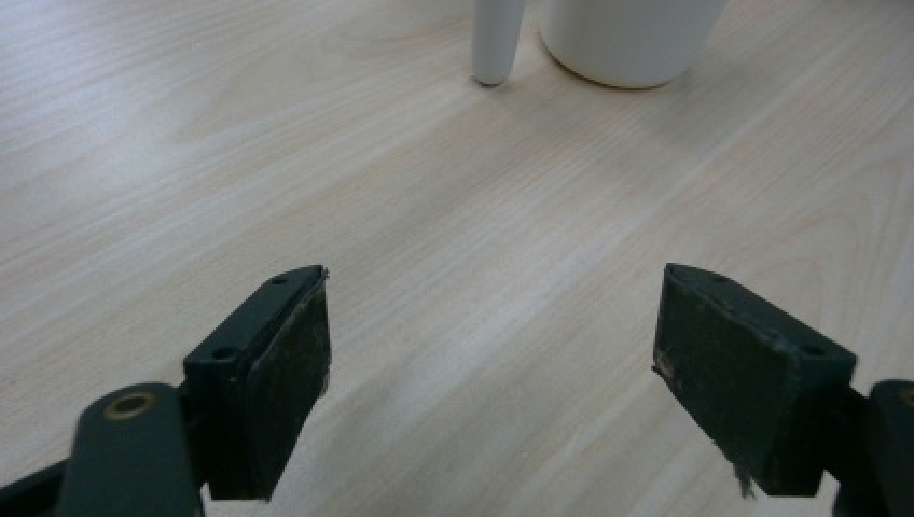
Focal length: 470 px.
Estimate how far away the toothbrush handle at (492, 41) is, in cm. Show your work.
Actual span ≈ 1.7 cm
Edge pixels: (473, 40), (516, 43)
Apparent span = √((516 - 473)² + (43 - 40)²) = 43 px
Distance = focal length × actual span / apparent span = 470 × 1.7 / 43 = 18.6 cm
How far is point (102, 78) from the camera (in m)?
0.184
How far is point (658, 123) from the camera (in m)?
0.190
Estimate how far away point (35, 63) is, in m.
0.186
